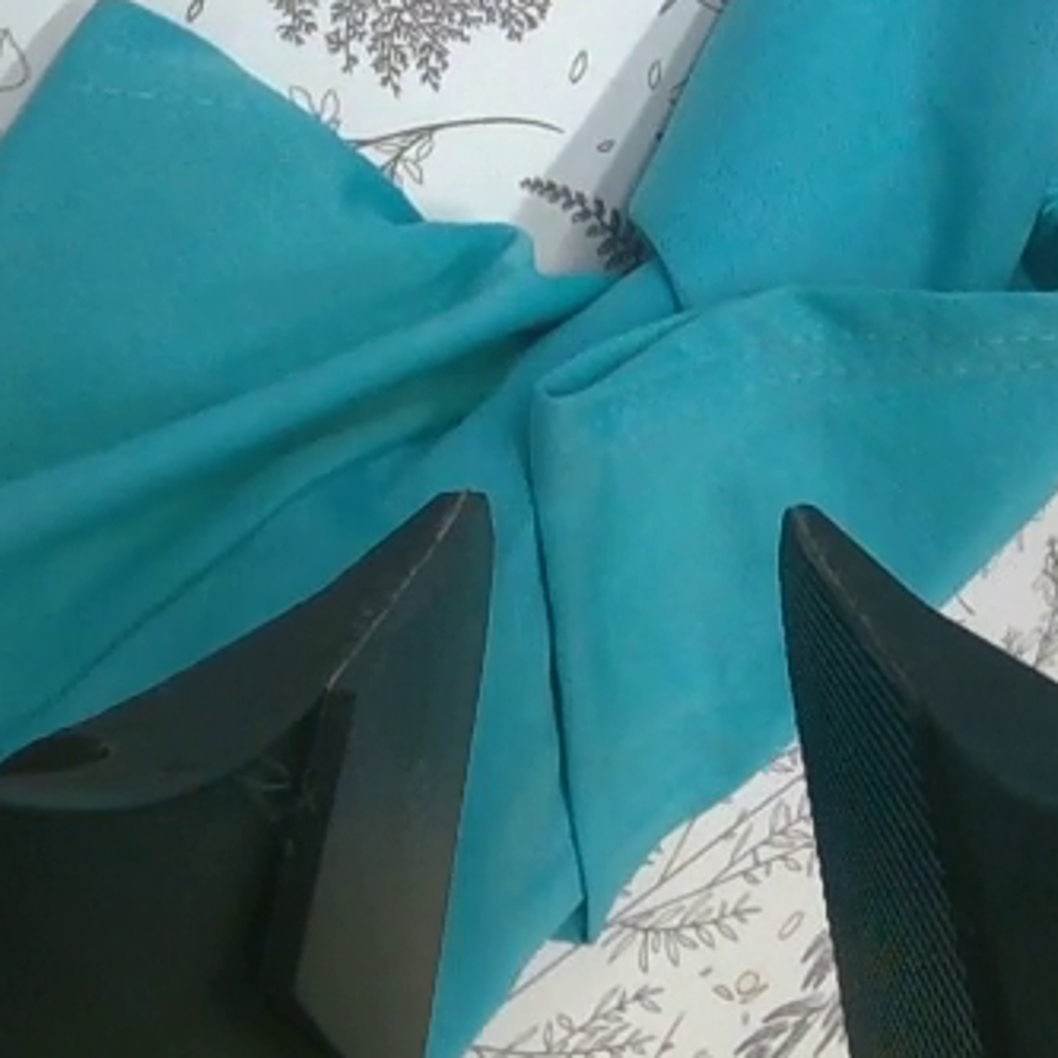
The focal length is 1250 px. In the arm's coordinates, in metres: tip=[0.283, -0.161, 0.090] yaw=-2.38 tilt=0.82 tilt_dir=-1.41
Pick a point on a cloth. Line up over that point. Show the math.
Cloth: at (198, 351)
Where the gripper would land: (470, 438)
Gap right in the image: about -0.036 m
Gap up in the image: about 0.015 m
Image right, in the arm's axes = (cos(yaw), sin(yaw)) = (cos(-2.38), sin(-2.38)) = (-0.724, -0.690)
Image up, in the arm's axes = (-sin(yaw), cos(yaw)) = (0.690, -0.724)
Move = gap right * image right + gap up * image up = -0.036 * (-0.724, -0.690) + 0.015 * (0.690, -0.724) = (0.036, 0.014) m
New position = tip + move = (0.283, -0.161) + (0.036, 0.014) = (0.319, -0.147) m
Length of the move = sqrt(0.036^2 + 0.014^2) = 0.039 m
Lined up before moving (within 0.02 m)? 0.039 >= 0.02, so no
